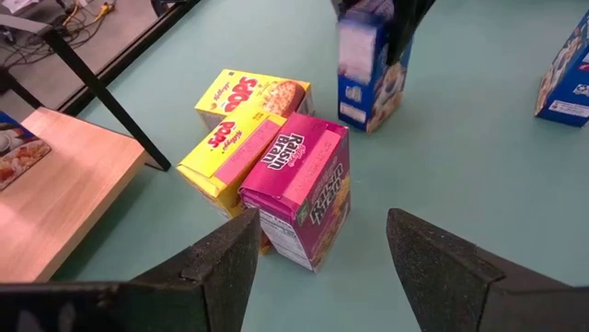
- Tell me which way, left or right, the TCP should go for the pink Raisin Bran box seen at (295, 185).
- left
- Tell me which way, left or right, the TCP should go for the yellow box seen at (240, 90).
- left
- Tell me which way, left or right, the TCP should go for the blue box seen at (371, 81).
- right
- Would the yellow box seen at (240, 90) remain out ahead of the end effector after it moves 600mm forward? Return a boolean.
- false
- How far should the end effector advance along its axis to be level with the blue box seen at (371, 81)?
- 195mm
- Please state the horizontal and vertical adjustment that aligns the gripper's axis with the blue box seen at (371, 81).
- right by 59mm, up by 37mm
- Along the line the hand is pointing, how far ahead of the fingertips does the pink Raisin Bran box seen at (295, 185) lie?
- 64mm
